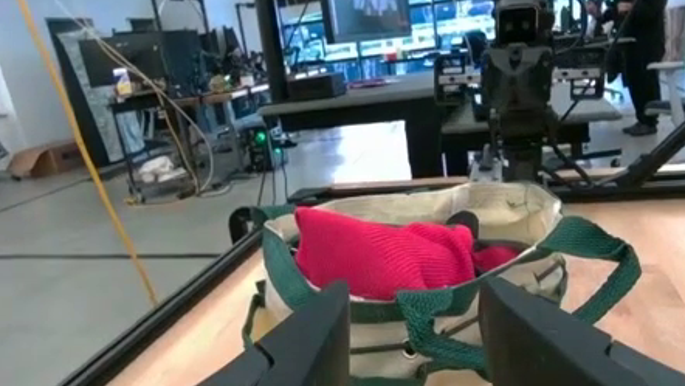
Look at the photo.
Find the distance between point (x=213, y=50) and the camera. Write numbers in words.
five hundred two centimetres
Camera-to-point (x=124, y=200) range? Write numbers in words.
four hundred seventy-five centimetres
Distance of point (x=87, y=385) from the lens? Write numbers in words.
forty-three centimetres
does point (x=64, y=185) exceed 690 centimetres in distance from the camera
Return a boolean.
false
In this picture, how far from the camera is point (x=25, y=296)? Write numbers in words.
two hundred ninety-two centimetres
